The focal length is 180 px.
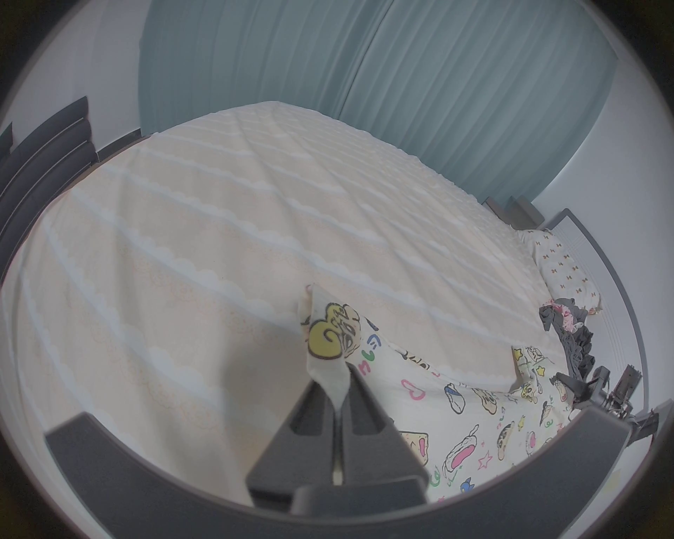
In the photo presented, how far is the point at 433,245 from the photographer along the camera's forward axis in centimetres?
31.1

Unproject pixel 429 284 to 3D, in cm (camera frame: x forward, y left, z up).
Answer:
(24.2, -13.4, -2.1)

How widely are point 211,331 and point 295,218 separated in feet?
0.52

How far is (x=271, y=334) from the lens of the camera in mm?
136

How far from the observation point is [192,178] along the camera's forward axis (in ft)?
0.66

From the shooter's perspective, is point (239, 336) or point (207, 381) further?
point (239, 336)

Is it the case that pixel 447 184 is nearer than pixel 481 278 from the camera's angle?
No

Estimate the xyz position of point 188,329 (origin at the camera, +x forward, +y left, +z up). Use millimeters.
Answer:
(112, 113, -46)

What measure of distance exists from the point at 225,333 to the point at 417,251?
0.28 meters

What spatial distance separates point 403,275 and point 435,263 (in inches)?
3.72

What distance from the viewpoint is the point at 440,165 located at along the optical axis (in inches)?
40.85

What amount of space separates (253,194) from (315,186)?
103mm

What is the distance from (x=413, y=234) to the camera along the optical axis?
0.997 ft

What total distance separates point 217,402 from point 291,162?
1.172 ft

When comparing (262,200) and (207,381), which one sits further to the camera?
(262,200)

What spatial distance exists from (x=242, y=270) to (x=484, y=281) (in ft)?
1.44

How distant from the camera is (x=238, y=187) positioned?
0.717 feet

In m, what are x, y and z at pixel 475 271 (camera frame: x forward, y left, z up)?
(0.326, -0.296, -0.004)

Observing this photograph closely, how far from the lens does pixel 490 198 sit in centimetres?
116.2

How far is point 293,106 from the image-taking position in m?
0.70

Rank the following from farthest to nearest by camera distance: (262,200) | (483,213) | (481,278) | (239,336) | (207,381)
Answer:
(483,213) → (481,278) → (262,200) → (239,336) → (207,381)

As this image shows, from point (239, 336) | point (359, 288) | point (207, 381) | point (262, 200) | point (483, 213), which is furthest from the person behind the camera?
point (483, 213)

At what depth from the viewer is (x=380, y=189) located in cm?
36.6
